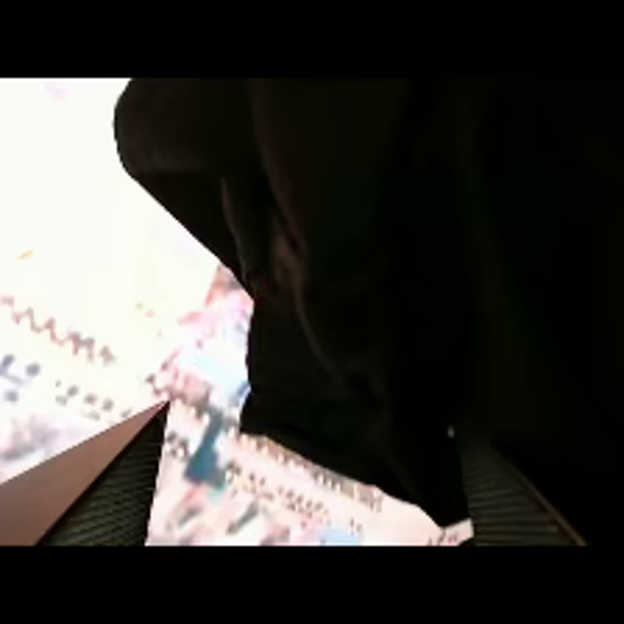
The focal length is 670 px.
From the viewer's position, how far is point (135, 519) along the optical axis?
0.115 meters
